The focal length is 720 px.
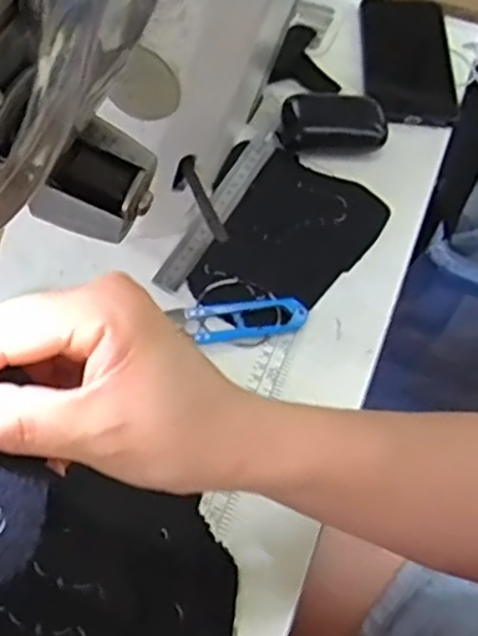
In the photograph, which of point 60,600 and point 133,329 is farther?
point 60,600

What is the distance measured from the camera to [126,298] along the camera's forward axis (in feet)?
0.781

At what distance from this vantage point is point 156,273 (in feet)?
1.637

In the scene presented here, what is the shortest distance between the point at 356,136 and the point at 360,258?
123 mm

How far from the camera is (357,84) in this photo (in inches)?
25.89

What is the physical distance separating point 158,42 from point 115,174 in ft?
0.882

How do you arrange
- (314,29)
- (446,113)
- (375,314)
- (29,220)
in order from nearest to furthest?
(29,220), (375,314), (446,113), (314,29)

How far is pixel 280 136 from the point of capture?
604 millimetres

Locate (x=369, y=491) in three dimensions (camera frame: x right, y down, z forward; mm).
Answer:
(53, 72, 306)

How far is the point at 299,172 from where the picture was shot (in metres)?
0.589

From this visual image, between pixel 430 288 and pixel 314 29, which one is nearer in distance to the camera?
pixel 314 29

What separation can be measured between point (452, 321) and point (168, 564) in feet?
1.867

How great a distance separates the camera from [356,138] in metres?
0.603

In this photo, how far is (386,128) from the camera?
1.988 feet

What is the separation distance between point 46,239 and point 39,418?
26.5 cm

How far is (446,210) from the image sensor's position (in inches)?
24.50

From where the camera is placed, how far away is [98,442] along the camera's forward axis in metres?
0.235

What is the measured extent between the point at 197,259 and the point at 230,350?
7.4 centimetres

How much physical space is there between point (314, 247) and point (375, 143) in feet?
0.418

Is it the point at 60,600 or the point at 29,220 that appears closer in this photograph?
the point at 60,600

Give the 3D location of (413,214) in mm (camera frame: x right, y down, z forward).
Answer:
(136, -81, 583)

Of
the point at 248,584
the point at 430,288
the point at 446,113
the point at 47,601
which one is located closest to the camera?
the point at 47,601

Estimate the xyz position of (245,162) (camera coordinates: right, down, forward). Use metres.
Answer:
(0.005, -0.125, 0.578)
